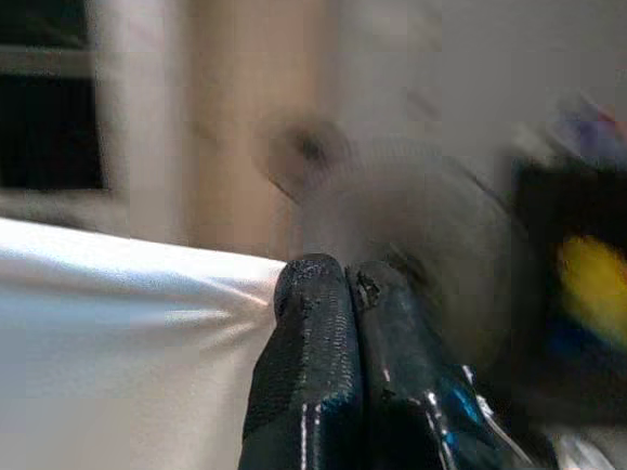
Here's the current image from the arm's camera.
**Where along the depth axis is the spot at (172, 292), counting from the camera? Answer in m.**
Roughly 0.103 m from the viewpoint.

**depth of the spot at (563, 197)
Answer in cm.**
84.4 cm.

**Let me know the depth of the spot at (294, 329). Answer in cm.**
Its depth is about 6.5 cm.

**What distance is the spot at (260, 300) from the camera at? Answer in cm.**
Depth: 10.7 cm.

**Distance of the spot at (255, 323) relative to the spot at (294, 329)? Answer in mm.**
Around 45 mm, point to point.

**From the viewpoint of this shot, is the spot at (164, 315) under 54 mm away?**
No

